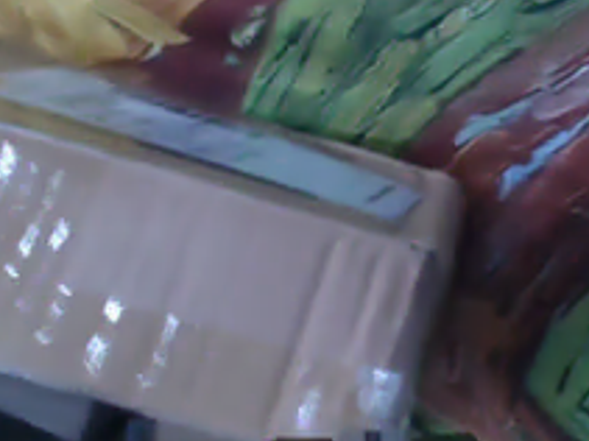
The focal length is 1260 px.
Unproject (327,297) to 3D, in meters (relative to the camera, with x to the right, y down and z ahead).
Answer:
(0.008, 0.017, 0.292)

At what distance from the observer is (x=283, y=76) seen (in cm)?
43.7

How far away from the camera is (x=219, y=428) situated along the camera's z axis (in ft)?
0.916

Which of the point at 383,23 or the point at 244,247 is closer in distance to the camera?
the point at 244,247

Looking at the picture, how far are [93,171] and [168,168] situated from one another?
18mm

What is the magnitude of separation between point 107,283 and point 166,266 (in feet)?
0.044

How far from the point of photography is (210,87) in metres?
0.442

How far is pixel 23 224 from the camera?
300 mm

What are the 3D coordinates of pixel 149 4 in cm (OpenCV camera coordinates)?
(-5.1, -7.6, 44.1)

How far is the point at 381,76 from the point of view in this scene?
0.431 meters

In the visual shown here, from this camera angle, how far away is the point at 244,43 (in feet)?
1.434

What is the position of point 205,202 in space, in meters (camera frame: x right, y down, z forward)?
(-0.021, -0.004, 0.301)

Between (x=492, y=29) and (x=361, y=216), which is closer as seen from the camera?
(x=361, y=216)

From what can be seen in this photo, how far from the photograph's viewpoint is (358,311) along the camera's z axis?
0.951 feet

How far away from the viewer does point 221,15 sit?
1.432ft

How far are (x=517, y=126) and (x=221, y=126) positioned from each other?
0.338 feet

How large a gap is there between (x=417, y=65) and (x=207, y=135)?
0.092 m

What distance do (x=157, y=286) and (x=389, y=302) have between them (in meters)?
0.053

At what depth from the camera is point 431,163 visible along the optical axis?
1.423ft

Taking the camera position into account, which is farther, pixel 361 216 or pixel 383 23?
pixel 383 23

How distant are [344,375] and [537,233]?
6.58 inches
